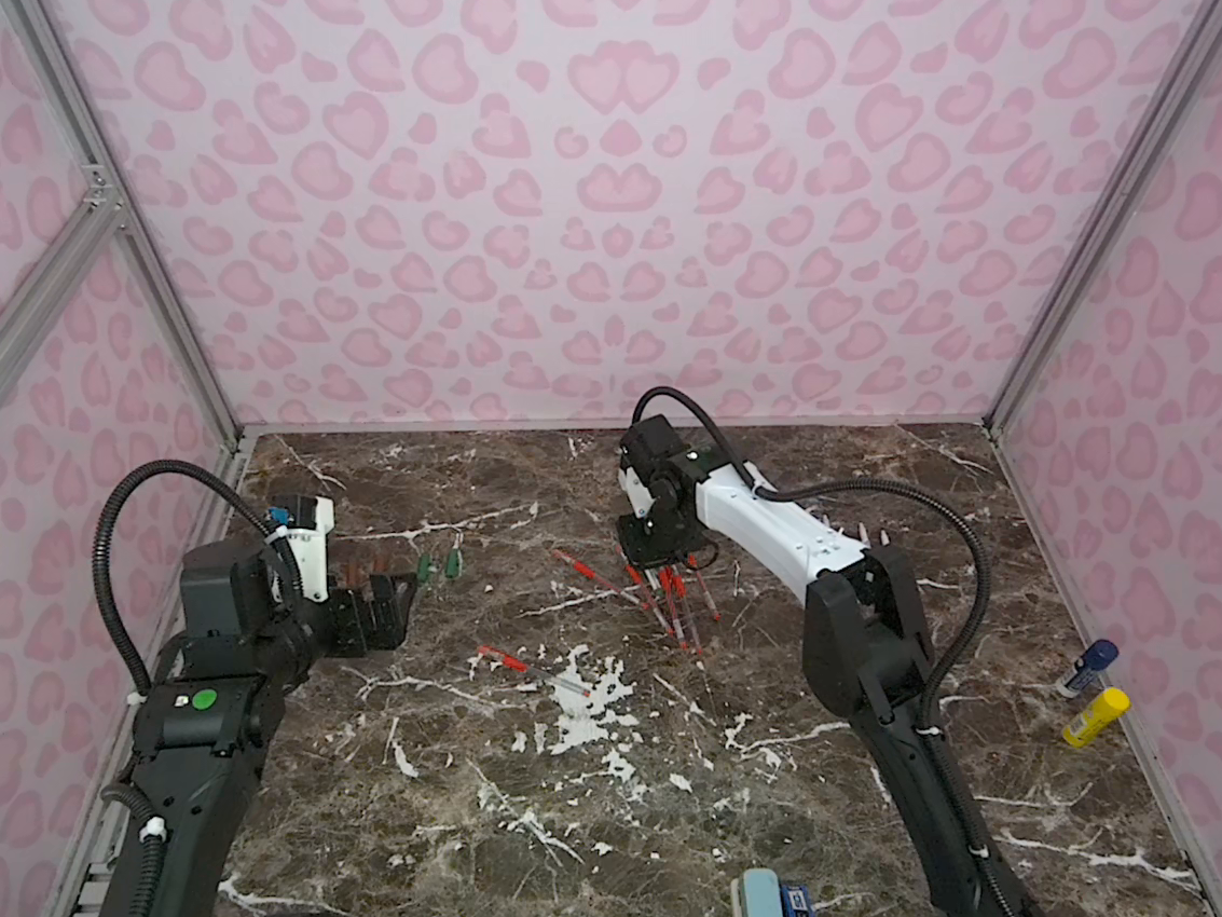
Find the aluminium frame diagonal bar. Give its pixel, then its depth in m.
(72, 257), 0.854 m
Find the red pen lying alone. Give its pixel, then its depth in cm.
(486, 649), 99.0 cm
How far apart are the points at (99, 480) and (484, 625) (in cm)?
49.0
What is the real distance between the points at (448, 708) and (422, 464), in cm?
39.1
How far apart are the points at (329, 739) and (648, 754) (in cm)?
36.3
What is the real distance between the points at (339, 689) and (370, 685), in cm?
3.6
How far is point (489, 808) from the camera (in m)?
0.87
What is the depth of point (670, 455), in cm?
88.4
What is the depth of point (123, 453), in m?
1.02
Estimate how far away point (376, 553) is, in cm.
109.0
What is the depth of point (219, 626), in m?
0.57
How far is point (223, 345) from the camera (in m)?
1.16
